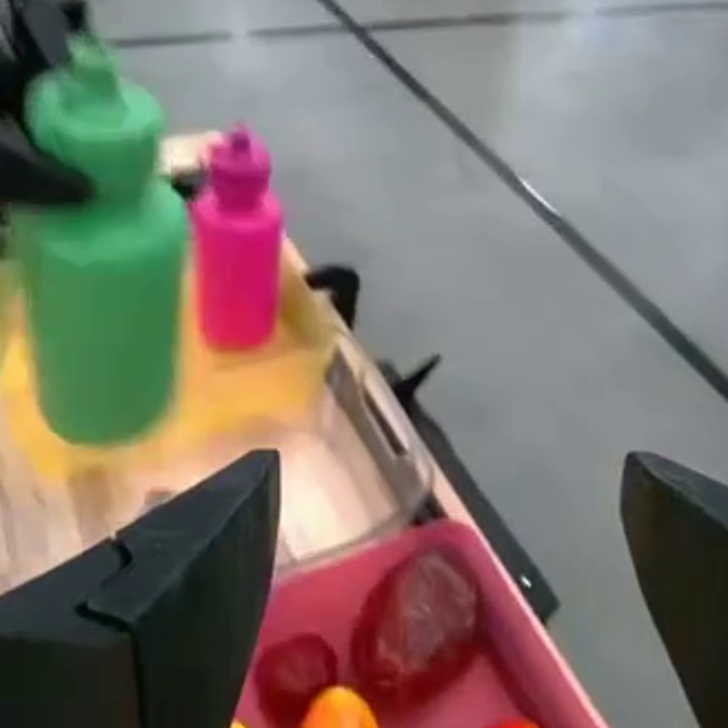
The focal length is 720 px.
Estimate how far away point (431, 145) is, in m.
2.713
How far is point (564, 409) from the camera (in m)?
1.861
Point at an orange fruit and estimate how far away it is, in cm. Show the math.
Location: (331, 718)
Endpoints: (305, 719), (373, 719)
Size in pixels = 373 - 305 = 68 px
Physical size ≈ 3.9 cm
Distance from the camera = focal length × physical size / size in pixels = 720 × 3.9 / 68 = 41.3 cm
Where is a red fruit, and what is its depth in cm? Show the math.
Location: (298, 664)
Endpoints: (262, 710), (323, 640)
Size in pixels = √((323 - 262)² + (710 - 640)²) = 93 px
Physical size ≈ 5.3 cm
Distance from the camera = focal length × physical size / size in pixels = 720 × 5.3 / 93 = 41.0 cm
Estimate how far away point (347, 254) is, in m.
2.182
